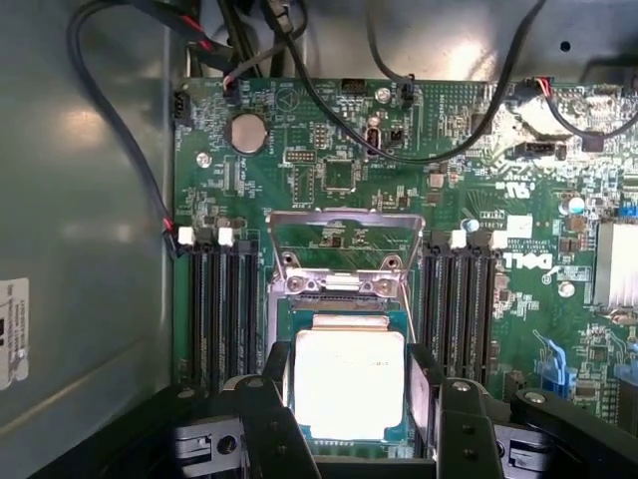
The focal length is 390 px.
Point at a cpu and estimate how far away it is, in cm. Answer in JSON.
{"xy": [350, 384], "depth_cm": 13.9}
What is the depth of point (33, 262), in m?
0.118
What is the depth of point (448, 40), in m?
0.216
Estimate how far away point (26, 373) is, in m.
0.116
